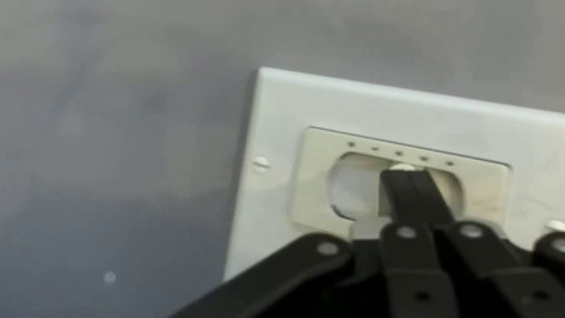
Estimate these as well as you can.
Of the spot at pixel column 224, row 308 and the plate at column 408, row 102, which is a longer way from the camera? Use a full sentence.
As for the spot at pixel column 224, row 308 and the plate at column 408, row 102, the farther away is the plate at column 408, row 102.
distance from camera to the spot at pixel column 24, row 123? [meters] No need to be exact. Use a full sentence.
The distance between the lens and the spot at pixel column 24, row 123 is 0.25 m.
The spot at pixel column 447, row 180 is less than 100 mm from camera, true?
No
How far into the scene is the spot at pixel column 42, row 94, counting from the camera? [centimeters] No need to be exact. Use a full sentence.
The distance between the lens and the spot at pixel column 42, row 94 is 25 cm.
